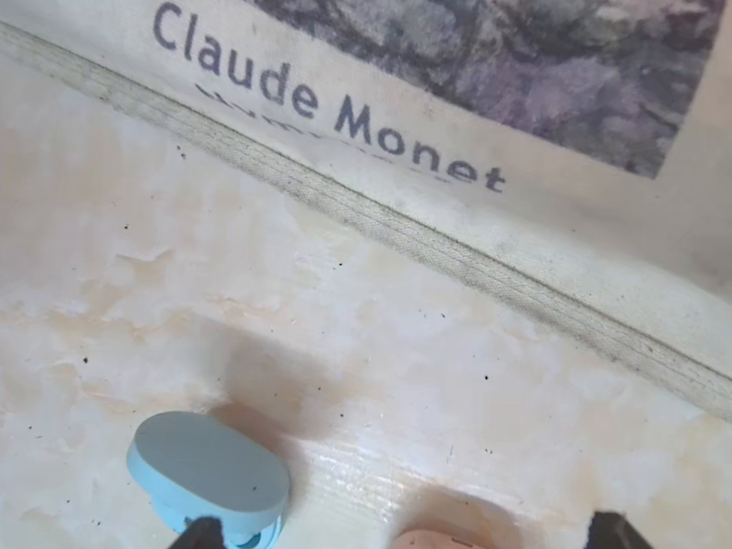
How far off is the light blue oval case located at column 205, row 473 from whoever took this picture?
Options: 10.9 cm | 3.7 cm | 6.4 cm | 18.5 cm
18.5 cm

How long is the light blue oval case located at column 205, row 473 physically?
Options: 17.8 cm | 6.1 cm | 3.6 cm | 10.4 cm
6.1 cm

